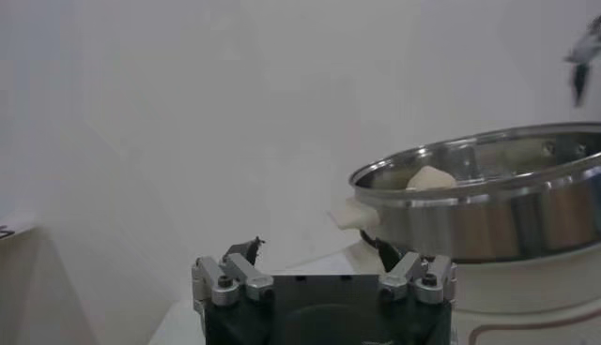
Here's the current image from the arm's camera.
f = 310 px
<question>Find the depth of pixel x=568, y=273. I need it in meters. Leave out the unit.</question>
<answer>0.250</answer>
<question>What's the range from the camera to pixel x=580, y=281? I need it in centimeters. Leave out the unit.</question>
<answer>25.2</answer>
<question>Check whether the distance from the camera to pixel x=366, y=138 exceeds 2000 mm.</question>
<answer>No.</answer>
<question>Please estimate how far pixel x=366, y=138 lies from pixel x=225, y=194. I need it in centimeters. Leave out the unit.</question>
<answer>33.8</answer>
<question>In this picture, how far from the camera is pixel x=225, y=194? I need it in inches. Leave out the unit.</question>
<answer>26.7</answer>
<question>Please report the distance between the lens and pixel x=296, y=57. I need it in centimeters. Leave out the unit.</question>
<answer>65.7</answer>
